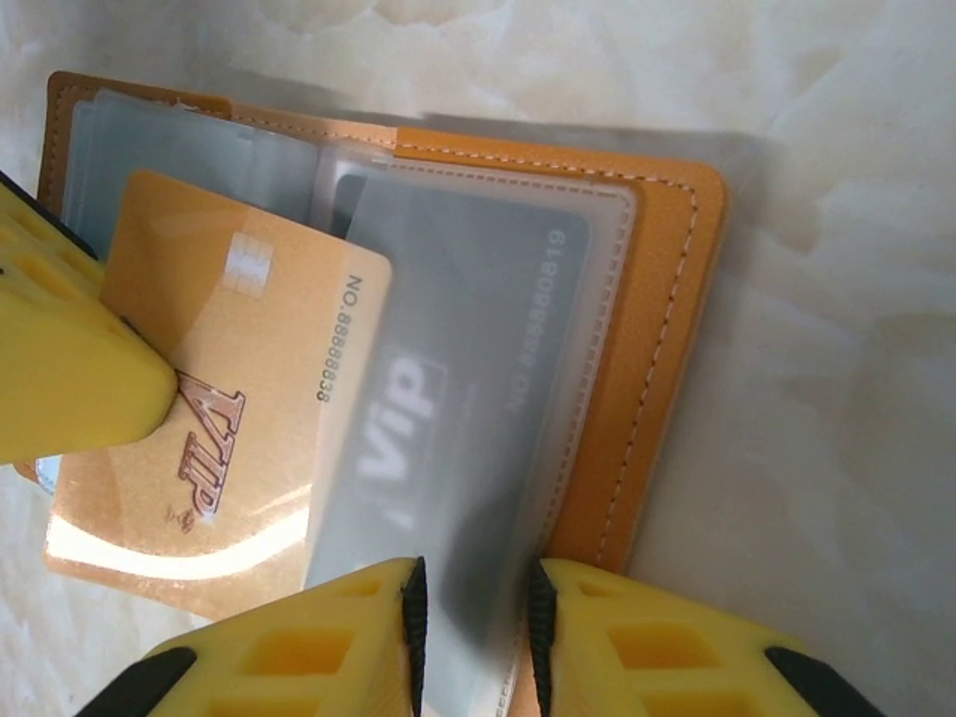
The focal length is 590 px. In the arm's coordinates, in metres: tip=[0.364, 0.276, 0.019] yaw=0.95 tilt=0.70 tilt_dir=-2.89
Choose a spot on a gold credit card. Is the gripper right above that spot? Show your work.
Gold credit card: at (260, 305)
Spot straight below the gripper: (490, 581)
Error right in the picture ≈ -0.042 m
Error up in the picture ≈ 0.046 m
Picture right, in the arm's axes = (cos(yaw), sin(yaw)) = (cos(0.95), sin(0.95)) = (0.582, 0.813)
Picture up, in the arm's axes = (-sin(yaw), cos(yaw)) = (-0.813, 0.582)
Move = error right × picture right + error up × picture up = -0.042 × (0.582, 0.813) + 0.046 × (-0.813, 0.582) = (-0.062, -0.007) m
Target = tip + move = (0.364, 0.276) + (-0.062, -0.007) = (0.302, 0.269) m
Length of the move = √((-0.062)² + (-0.007)²) = 0.062 m
Lined up (within 0.02 m)? 0.062 ≥ 0.02, so no
